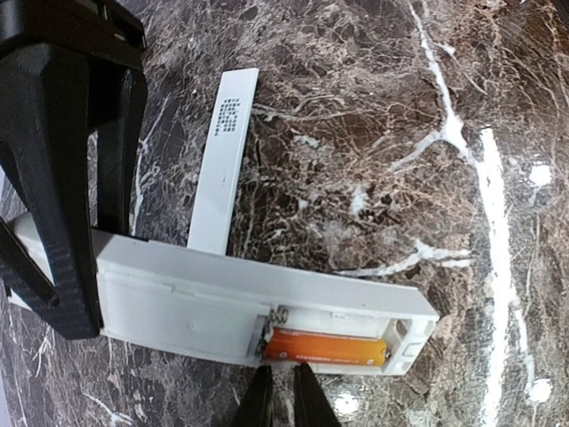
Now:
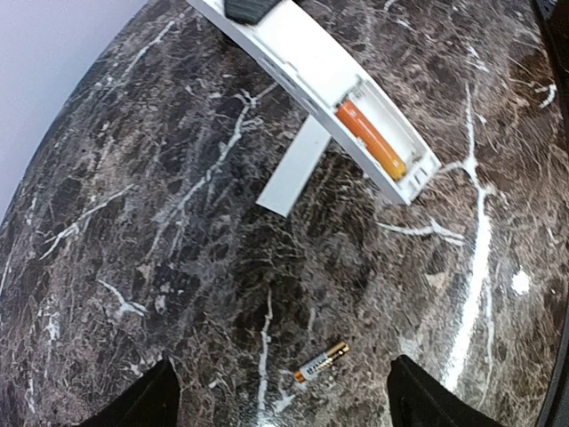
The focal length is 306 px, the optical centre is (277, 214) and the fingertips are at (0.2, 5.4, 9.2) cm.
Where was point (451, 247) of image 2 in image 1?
[454, 274]
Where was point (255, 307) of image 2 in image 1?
[225, 407]
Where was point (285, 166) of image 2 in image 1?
[198, 231]
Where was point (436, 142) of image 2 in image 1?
[393, 112]
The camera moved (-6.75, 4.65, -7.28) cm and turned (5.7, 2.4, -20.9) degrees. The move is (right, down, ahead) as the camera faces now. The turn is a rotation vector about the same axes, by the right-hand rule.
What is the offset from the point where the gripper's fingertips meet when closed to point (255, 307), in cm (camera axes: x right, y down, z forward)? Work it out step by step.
Same point in image 1: (225, 407)
Lens distortion: too large to triangulate
Depth by eye ~ 22.5 cm
Right of the camera ~ -1.6 cm
Down from the camera ~ 7.0 cm
From the fingertips = (right, down, depth) - fingertips = (-1.6, 7.0, 22.5) - (0.2, 5.4, 9.2) = (-1.8, 1.6, 13.3) cm
Is that point where the fingertips would close? no
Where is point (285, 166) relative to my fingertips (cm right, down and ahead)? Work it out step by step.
Same point in image 1: (198, 231)
Lens distortion: small
Without the rotation = (198, 231) rotated by (-5.7, -2.4, 20.9) degrees = (178, 229)
Disparity in x = 178 - 285 = -107 px
Pixels from centre = 178 - 277 = -99 px
Depth = (focal length * move right - pixels from centre * move ahead) / disparity = (306 * (-6.75) - (-99) * (-7.28)) / (-107) = (-2065.5 - 720.72) / (-107) = -2786.22 / (-107) = 26.0 cm
Right of the camera = (x - centre x) * depth / focal length = (285 - 277) * 26.0 / 306 = 0.7 cm
Down from the camera = (y - centre y) * depth / focal length = (166 - 214) * 26.0 / 306 = -4.1 cm
From the fingertips = (right, down, depth) - fingertips = (0.7, -4.1, 26.0) - (0.2, 5.4, 9.2) = (0.5, -9.5, 16.8) cm
Is that point where the fingertips would close? no
